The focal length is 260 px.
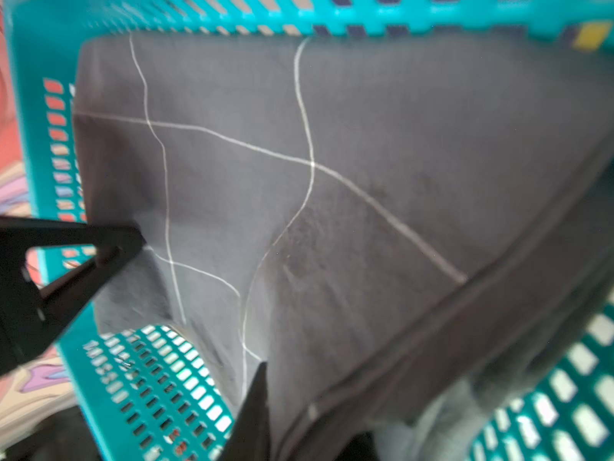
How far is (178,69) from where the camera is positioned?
12.5cm

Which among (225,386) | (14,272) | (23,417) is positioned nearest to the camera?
(14,272)

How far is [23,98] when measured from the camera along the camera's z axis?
0.18 m

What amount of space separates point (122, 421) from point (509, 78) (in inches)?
11.53

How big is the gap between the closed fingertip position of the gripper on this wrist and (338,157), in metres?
0.08

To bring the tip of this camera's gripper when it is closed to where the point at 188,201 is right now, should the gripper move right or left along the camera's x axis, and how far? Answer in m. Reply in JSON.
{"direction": "left", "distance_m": 0.069}

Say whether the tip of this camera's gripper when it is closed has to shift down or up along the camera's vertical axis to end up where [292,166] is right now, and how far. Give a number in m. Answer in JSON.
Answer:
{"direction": "up", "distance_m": 0.076}

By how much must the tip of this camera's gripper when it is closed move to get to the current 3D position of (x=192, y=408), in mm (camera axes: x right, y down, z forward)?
(-93, 85, 114)

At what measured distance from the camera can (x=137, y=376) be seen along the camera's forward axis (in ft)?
0.73

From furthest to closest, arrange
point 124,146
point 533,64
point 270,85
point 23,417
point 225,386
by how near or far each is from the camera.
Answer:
1. point 23,417
2. point 225,386
3. point 124,146
4. point 270,85
5. point 533,64

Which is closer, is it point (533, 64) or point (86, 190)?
point (533, 64)

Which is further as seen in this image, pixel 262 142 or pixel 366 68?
pixel 262 142

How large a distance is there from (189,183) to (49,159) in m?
0.16

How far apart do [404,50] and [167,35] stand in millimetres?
118

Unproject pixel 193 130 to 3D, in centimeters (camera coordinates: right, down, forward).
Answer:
(-5.8, -4.7, 13.0)

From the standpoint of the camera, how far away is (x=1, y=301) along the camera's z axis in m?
0.12

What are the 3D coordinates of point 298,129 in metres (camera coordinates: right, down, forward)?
(-0.003, -0.037, 0.101)

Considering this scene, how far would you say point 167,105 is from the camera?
0.449ft

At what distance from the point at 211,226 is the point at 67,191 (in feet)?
0.57

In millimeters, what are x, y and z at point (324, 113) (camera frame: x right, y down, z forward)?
(6, -40, 95)

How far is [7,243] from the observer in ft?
0.39

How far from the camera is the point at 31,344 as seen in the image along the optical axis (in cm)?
13.1

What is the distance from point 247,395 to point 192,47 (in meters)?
0.14

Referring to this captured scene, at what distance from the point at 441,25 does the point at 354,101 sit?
1.18 inches

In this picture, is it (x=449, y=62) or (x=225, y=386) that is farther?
(x=225, y=386)

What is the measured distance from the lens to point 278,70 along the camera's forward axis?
0.10 metres

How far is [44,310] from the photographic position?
5.44 inches
